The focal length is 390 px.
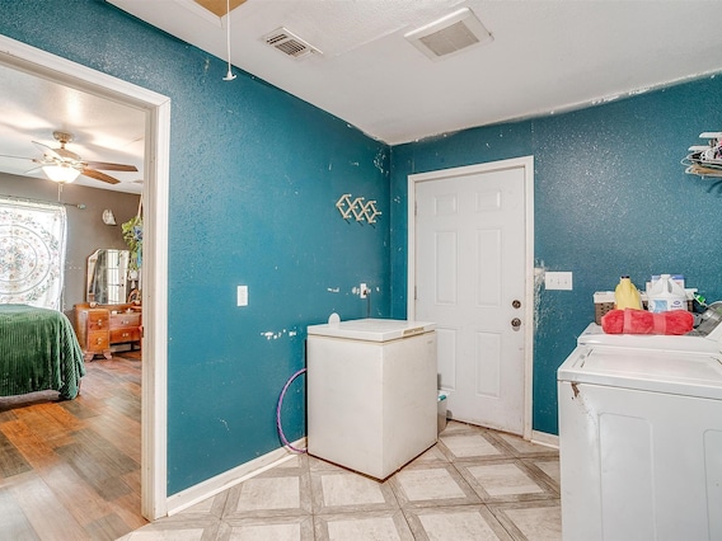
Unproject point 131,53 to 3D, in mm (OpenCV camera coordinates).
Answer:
(-1037, -976, 1733)

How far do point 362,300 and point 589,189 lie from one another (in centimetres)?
175

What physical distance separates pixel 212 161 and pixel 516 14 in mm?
1607

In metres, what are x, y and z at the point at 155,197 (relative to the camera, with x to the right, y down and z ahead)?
(-0.98, -0.35, 1.83)

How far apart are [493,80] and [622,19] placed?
673 millimetres

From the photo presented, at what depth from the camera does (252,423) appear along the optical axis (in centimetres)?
228

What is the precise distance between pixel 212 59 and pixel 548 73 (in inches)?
73.5

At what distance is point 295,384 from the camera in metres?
2.57

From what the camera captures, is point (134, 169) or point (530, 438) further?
point (134, 169)

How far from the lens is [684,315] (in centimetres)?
181

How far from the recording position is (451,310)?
3213 millimetres

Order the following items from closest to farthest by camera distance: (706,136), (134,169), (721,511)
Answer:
(721,511)
(706,136)
(134,169)

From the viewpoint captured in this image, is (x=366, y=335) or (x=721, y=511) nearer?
(x=721, y=511)

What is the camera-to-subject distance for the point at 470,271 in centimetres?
312

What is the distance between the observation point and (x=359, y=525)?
1.82 metres

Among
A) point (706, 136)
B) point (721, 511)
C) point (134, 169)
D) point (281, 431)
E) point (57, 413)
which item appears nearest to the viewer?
point (721, 511)

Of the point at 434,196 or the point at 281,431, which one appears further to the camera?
the point at 434,196

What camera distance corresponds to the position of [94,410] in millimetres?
3256

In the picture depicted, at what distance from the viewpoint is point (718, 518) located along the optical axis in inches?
43.6

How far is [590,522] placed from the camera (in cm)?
126

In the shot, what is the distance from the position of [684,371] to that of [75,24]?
2.56m

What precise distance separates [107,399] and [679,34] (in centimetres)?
477

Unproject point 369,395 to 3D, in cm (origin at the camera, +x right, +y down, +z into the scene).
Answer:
(4, 70, 222)
